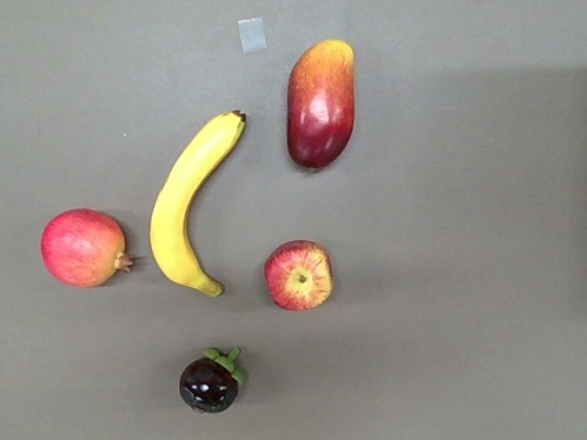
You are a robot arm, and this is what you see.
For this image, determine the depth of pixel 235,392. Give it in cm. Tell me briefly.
54.5 cm, roughly.
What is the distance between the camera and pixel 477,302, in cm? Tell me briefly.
58.2 cm from the camera.
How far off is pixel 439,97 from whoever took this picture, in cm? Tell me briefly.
I'd estimate 55.4 cm.
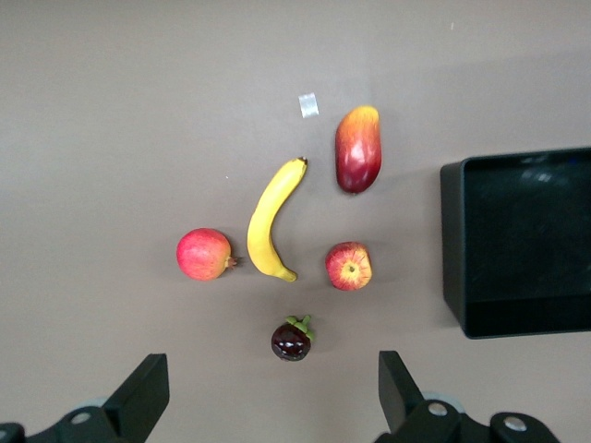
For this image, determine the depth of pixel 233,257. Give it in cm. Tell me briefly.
53.7 cm, roughly.
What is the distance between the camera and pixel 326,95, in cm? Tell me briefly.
52.2 cm from the camera.
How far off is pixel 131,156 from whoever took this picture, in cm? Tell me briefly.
I'd estimate 54.8 cm.
